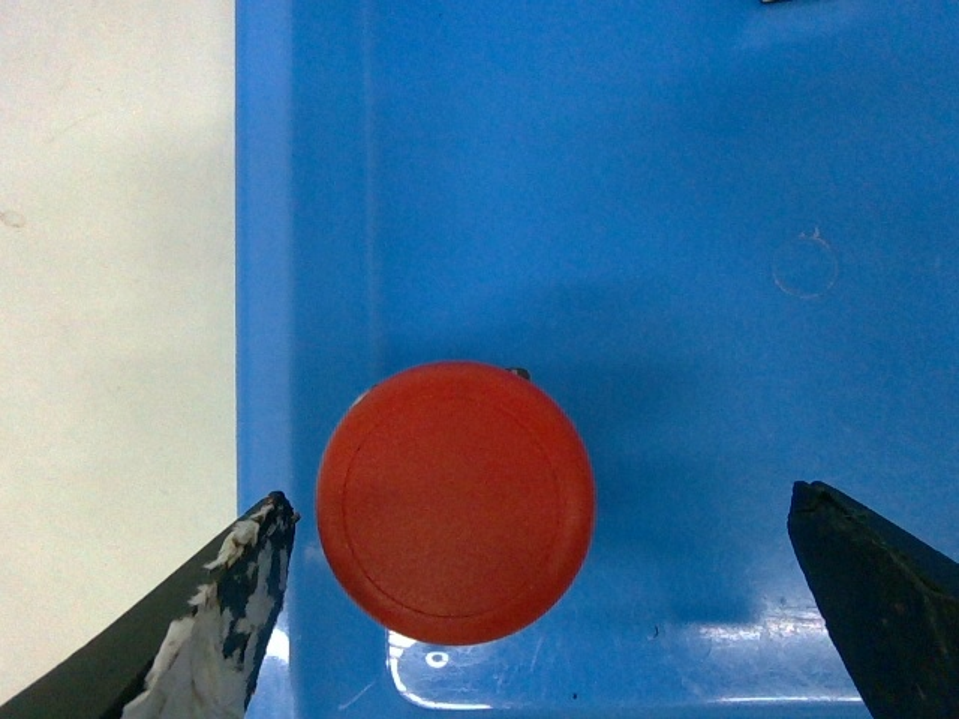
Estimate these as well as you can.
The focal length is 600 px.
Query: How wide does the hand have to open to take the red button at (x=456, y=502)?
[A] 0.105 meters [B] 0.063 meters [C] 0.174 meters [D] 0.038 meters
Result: D
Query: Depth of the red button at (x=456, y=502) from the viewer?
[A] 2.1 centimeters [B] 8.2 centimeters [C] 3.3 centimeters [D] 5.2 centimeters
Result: B
